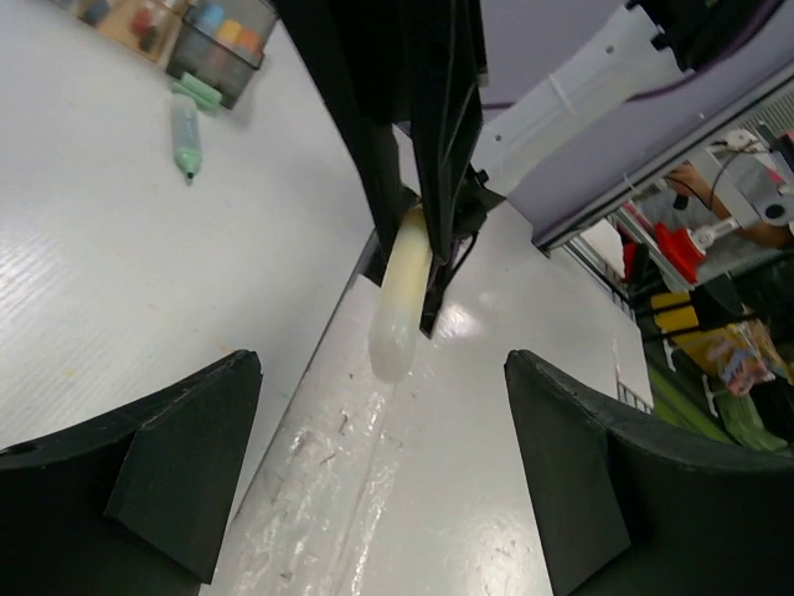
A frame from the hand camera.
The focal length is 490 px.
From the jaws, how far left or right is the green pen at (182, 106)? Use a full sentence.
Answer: Taken left-right from the claw, the green pen at (182, 106) is located 207 mm left.
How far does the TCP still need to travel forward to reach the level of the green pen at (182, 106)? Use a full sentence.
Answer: Along the gripper's pointing direction, the green pen at (182, 106) lies ahead of the fingertips by 370 mm.
